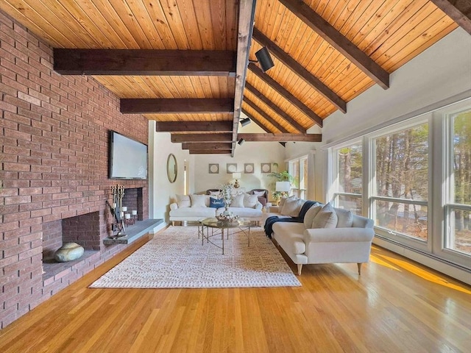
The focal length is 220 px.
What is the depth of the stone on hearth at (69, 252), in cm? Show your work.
Edge pixels: (53, 255), (84, 248)
Real span ≈ 36.9 cm
Apparent span = sqrt((84 - 53)^2 + (255 - 248)^2) = 32 px
Depth = focal length * real span / apparent span = 220 * 36.9 / 32 = 253.7 cm
